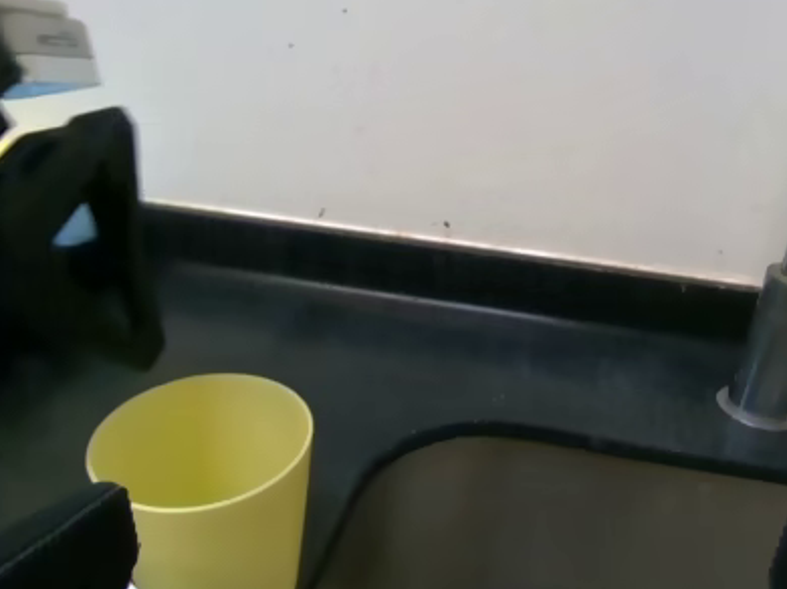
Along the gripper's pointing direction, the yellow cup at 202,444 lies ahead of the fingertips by 143 mm.
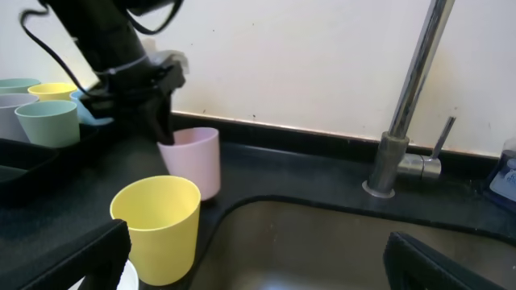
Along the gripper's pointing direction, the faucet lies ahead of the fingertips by 264 mm.
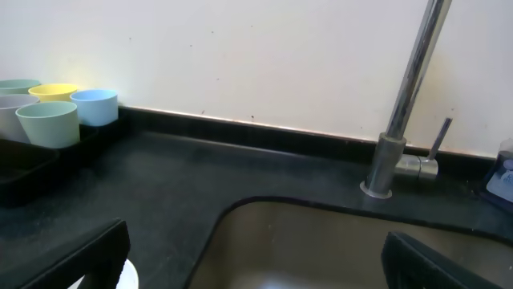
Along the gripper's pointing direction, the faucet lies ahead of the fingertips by 264 mm.
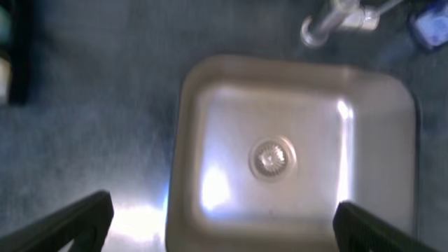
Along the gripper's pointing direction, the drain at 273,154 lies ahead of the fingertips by 249 mm.
